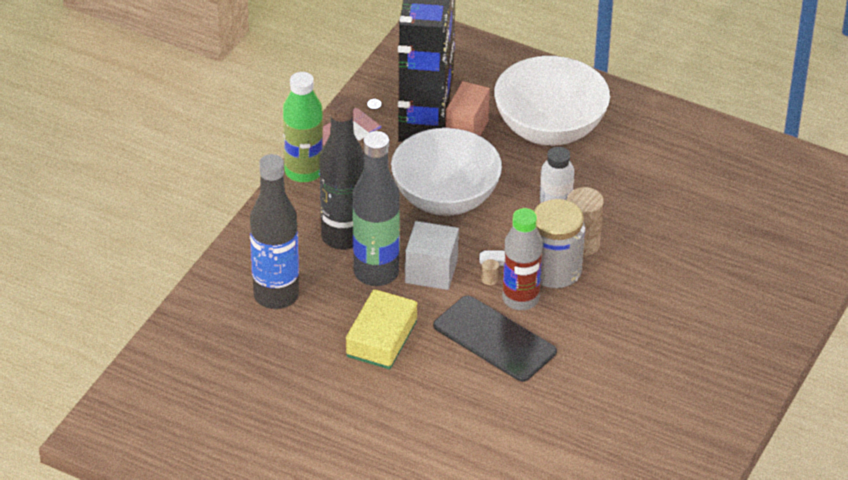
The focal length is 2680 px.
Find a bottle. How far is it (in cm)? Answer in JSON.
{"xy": [302, 130], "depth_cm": 358.9}
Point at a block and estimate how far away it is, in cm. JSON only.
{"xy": [469, 109], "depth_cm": 367.5}
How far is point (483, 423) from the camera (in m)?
3.342
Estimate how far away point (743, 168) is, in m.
3.685
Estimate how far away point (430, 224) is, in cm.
351.4
